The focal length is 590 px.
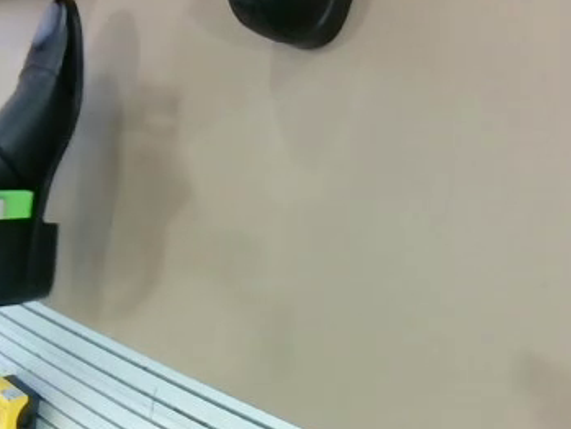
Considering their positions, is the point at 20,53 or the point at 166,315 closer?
the point at 166,315

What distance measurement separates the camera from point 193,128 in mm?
482

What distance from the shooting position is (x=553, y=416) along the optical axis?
1.090 feet

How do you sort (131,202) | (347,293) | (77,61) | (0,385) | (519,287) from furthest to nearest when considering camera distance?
(0,385) > (131,202) > (77,61) > (347,293) > (519,287)

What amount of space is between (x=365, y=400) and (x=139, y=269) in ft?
0.75

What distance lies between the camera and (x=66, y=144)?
1.591 ft

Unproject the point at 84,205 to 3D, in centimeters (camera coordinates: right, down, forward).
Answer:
(-19.1, -1.1, 54.5)

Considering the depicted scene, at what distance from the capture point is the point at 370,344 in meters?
0.40

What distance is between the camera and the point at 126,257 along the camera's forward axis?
20.27 inches

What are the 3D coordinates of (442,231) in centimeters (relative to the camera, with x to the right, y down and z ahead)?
(10.2, 1.0, 37.7)

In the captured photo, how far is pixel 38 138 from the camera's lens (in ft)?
1.49

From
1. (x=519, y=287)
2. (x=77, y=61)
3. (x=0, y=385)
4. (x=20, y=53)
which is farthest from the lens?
(x=0, y=385)

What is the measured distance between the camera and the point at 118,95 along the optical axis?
53.0 cm

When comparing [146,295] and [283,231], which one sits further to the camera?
[146,295]

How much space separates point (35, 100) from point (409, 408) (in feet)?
1.22

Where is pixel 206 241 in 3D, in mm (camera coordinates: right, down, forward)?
(-62, 21, 471)

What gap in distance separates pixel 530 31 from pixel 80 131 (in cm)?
40.9

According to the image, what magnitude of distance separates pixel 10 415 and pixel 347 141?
0.64 meters

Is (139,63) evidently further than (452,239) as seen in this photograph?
Yes

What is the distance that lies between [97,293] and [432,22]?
0.37 m

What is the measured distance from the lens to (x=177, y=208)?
0.49m

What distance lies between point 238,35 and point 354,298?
8.95 inches

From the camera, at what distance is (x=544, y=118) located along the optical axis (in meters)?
0.35
